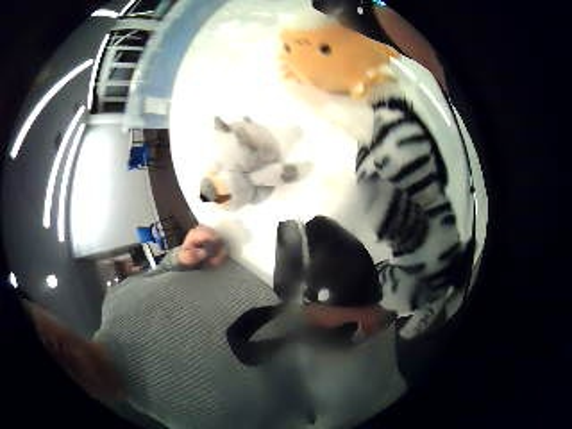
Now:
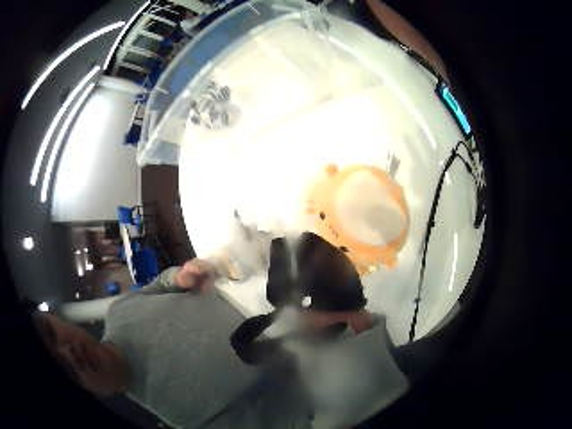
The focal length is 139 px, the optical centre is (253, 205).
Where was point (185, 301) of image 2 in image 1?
[186, 273]
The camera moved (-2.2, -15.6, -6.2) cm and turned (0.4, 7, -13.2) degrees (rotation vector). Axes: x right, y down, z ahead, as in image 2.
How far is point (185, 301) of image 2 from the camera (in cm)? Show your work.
In image 1: (186, 273)
Lens distortion: too large to triangulate
Depth ≈ 31.2 cm
